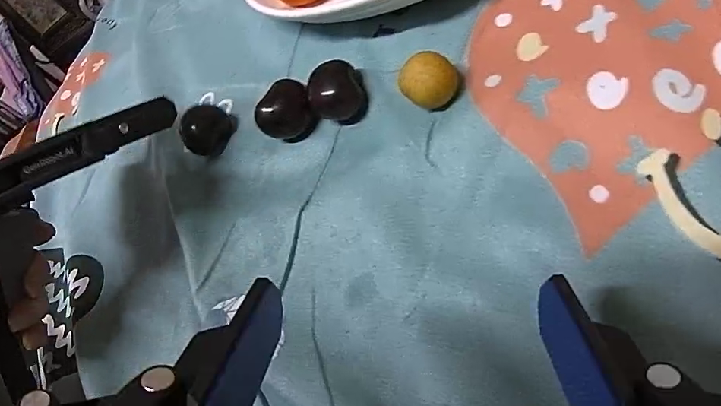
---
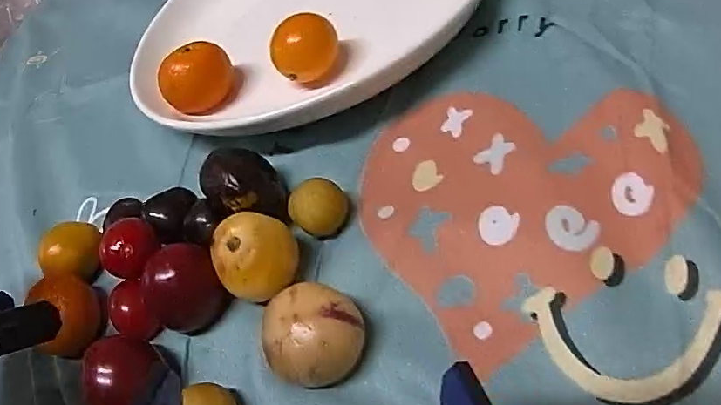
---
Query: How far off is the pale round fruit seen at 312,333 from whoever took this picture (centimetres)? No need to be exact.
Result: Roughly 19 centimetres.
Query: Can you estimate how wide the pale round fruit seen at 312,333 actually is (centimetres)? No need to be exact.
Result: I'd estimate 4 centimetres.
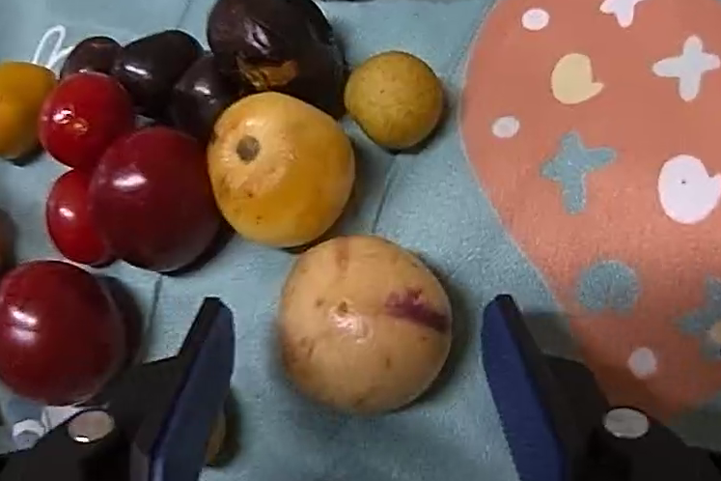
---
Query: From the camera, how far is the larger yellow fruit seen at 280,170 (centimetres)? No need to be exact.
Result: Roughly 13 centimetres.
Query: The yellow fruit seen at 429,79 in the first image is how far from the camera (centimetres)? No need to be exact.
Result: 20 centimetres from the camera.
